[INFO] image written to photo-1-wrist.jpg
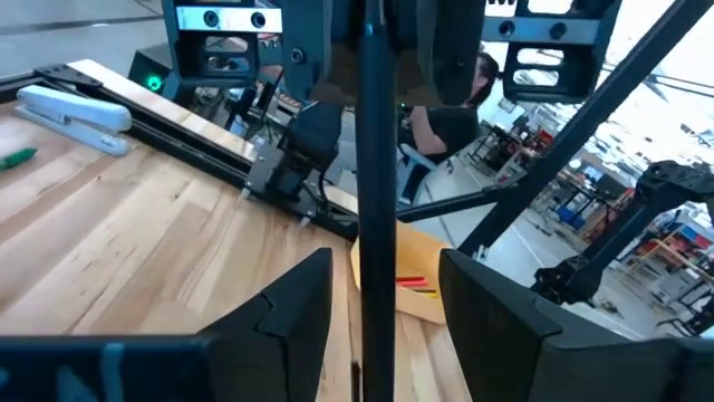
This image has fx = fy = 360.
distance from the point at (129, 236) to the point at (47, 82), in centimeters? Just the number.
29.8
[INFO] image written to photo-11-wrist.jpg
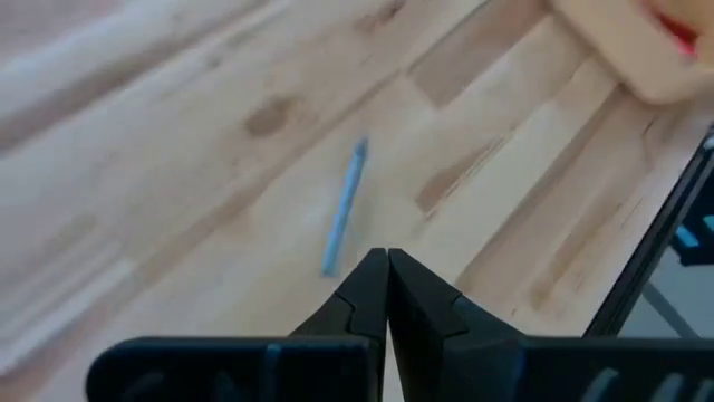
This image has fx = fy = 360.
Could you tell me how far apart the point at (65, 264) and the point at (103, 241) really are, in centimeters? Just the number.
1.9
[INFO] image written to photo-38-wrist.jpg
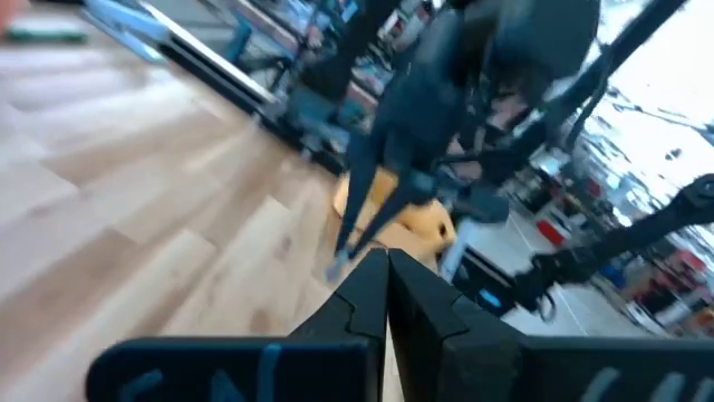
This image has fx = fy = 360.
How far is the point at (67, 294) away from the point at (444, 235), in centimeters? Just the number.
49.4
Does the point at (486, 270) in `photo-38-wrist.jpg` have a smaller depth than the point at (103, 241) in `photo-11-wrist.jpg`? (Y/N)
N
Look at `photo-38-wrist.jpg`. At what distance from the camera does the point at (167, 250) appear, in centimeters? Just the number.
31.8
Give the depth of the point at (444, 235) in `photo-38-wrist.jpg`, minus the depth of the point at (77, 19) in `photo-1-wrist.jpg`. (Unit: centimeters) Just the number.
-222.8
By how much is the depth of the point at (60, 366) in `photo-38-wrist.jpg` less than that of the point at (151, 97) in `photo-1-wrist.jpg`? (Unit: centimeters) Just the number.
44.0
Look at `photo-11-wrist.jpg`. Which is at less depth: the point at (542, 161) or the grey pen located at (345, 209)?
grey pen located at (345, 209)
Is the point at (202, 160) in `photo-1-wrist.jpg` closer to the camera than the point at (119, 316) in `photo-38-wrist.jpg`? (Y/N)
N
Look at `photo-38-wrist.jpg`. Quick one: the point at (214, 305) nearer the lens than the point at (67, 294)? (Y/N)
N
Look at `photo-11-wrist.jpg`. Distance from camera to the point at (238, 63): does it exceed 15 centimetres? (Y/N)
Y
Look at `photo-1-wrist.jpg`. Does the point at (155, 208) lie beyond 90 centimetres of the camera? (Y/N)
N
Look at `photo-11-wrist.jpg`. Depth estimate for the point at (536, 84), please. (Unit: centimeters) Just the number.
29.4
